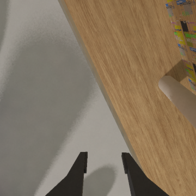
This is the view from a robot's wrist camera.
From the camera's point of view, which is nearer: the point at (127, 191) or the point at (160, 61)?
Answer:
The point at (127, 191).
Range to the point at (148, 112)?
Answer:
116 centimetres.
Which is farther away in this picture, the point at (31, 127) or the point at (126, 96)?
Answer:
The point at (126, 96).
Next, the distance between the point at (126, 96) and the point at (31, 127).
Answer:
93 centimetres.
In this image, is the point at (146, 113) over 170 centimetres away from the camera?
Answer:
Nope.
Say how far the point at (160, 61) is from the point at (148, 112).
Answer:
30 centimetres.
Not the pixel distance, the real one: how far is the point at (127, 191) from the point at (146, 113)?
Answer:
94 centimetres.
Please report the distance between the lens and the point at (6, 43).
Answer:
19 centimetres.
